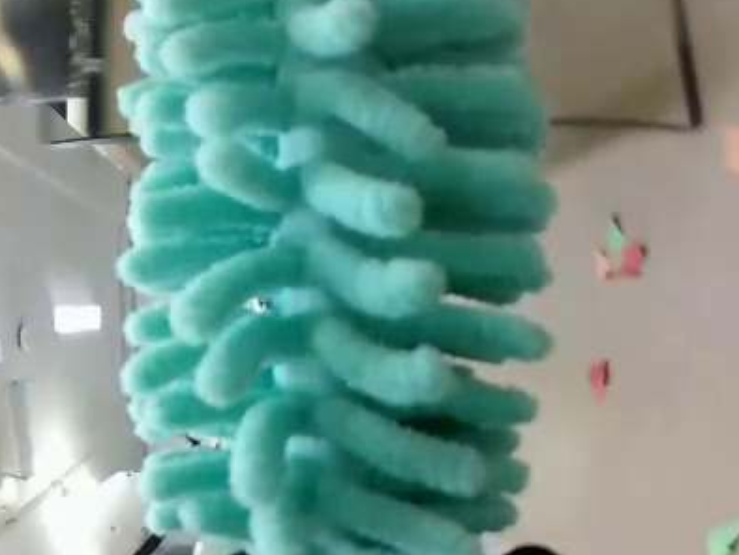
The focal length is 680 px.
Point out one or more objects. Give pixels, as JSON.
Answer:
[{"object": "duster", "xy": [329, 252]}]

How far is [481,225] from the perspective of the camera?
0.357 ft

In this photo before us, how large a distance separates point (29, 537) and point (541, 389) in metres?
3.395

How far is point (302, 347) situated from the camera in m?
0.106

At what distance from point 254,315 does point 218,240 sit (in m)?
0.016

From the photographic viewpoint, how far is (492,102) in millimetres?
108

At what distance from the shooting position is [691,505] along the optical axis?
0.370 m

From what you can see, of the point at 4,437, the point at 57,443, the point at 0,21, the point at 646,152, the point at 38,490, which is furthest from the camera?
the point at 57,443

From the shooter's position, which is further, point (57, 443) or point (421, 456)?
point (57, 443)

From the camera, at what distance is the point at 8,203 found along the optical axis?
3253 millimetres

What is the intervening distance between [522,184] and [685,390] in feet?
1.101

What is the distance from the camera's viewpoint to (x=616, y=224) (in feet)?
1.541

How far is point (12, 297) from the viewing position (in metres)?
3.235

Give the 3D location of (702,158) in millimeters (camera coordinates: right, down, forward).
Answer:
(196, -70, 359)

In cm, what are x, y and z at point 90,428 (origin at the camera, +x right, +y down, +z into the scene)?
(-190.3, 104.0, 428.7)

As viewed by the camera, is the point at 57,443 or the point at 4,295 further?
the point at 57,443

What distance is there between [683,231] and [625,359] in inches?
4.60

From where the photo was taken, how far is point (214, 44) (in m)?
0.103
